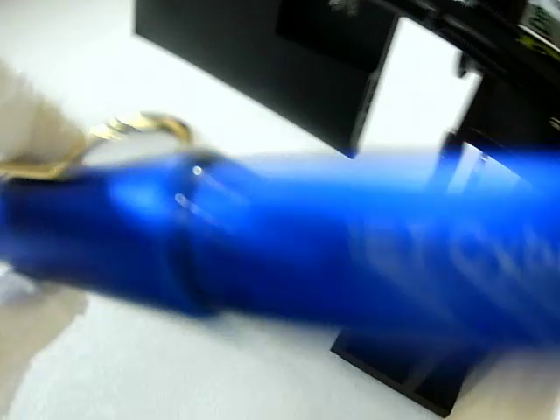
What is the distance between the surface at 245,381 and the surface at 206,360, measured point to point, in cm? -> 3.0 cm
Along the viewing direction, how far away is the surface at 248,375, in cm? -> 33.8 cm
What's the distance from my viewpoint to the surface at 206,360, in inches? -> 13.3 in
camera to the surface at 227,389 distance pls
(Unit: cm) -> 32.7 cm
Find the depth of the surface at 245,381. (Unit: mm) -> 334 mm
